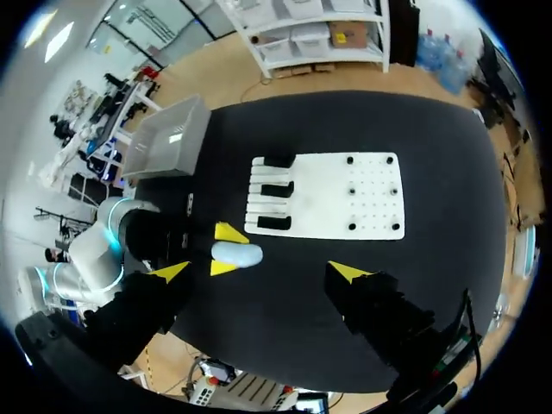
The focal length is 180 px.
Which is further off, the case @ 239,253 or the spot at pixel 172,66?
the spot at pixel 172,66
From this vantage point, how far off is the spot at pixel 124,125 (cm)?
288.0cm
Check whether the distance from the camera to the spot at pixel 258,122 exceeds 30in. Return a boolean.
false
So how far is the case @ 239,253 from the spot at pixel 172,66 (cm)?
439.6cm
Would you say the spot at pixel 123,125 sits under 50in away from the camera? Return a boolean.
false
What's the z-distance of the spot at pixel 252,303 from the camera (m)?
0.315m
